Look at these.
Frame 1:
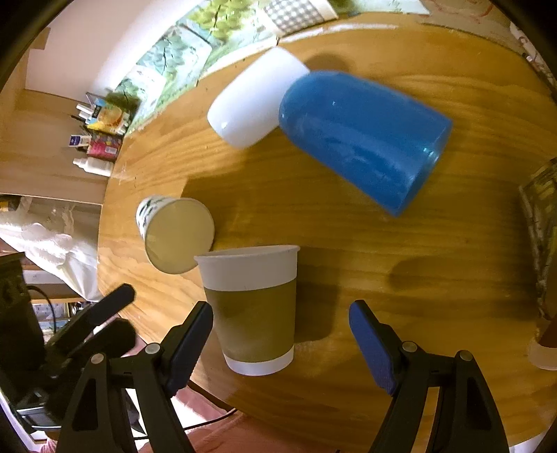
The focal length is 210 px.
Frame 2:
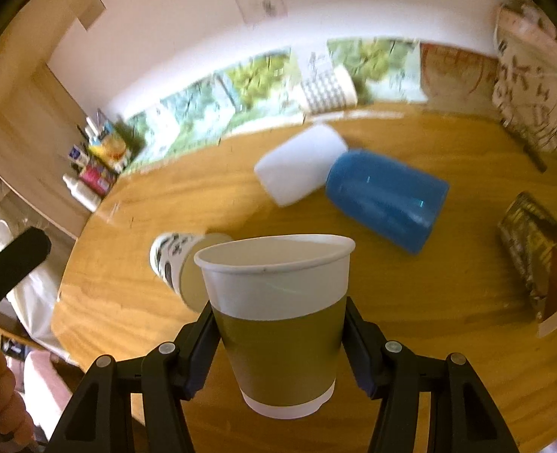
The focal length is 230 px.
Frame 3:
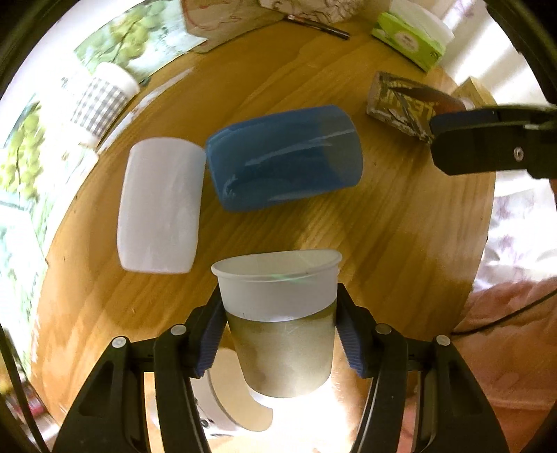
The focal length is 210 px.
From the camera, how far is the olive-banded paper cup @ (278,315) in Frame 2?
7.0 cm.
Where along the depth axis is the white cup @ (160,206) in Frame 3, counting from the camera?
11.8 cm.
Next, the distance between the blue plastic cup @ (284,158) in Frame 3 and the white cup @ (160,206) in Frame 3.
8.2 cm.
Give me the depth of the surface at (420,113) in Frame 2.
27.6 cm.
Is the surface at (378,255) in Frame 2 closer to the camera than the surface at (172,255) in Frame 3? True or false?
False.
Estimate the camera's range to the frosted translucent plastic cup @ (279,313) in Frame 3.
7.9 cm.
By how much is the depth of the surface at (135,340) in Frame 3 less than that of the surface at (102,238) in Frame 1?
28.3 cm.
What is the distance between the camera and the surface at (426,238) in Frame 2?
14.7 cm.
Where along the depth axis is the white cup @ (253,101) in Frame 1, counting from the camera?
13.6 cm.
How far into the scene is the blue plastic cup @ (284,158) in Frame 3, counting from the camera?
12.5 cm.
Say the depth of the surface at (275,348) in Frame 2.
7.3 cm.
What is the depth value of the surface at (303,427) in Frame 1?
15.2 cm.
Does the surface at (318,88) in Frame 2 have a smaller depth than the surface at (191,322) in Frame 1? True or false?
False.
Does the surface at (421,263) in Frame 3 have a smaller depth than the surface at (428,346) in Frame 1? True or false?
False.
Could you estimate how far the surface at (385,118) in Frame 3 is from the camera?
18.0 cm.
